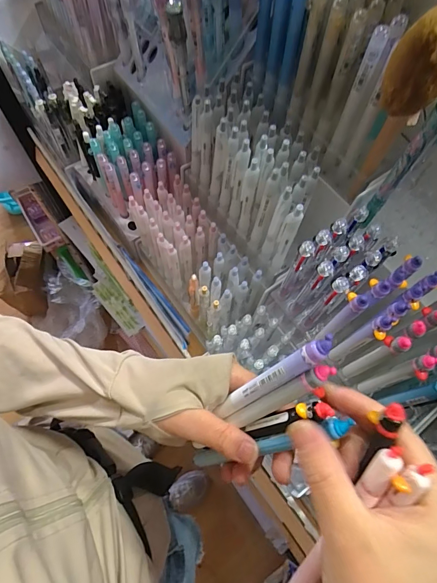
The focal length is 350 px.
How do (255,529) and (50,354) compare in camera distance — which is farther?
(255,529)

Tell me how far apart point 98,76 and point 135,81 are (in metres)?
0.051

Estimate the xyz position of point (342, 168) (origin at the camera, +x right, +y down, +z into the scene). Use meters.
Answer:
(0.114, -0.113, 0.322)

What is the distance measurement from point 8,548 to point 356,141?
1.124ft

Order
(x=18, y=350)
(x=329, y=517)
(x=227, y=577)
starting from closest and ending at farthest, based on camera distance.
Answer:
(x=329, y=517) → (x=18, y=350) → (x=227, y=577)

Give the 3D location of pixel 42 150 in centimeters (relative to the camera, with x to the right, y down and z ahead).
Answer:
(-28.5, -23.0, 56.1)

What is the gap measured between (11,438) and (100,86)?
0.398 meters

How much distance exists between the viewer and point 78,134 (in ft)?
1.306

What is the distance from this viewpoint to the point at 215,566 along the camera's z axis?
116.6 cm

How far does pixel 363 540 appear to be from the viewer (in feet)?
0.511

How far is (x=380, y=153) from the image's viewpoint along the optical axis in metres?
0.277

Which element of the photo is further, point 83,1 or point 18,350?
point 83,1

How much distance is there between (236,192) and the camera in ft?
1.146

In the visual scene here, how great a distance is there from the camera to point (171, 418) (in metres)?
0.222

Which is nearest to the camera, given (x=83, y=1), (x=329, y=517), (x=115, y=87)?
(x=329, y=517)

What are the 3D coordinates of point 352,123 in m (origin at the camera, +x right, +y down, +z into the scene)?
(0.108, -0.135, 0.282)

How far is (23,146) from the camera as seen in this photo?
1.906 ft

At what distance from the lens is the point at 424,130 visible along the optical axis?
21.7 centimetres

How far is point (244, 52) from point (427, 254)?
24.6 centimetres

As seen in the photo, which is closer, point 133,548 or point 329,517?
point 329,517

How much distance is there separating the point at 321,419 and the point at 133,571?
258 millimetres

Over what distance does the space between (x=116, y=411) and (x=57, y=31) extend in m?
0.471

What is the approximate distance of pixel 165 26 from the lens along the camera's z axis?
11.29 inches
